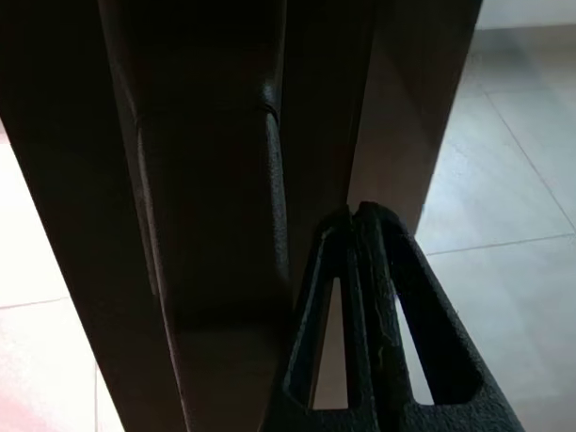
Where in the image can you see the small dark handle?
[213,196]

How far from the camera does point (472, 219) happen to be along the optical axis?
1579mm

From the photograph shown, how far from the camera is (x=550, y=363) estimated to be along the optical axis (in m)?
1.321

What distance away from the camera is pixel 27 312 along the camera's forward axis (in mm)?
1316

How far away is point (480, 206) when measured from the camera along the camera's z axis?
1611mm

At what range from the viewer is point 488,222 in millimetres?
1572

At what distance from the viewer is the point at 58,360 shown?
1.248m

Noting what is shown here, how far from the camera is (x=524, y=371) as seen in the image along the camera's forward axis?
1305mm

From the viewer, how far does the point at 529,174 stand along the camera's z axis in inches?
66.69

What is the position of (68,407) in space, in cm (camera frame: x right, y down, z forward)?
(-43.9, 38.1, 118.5)
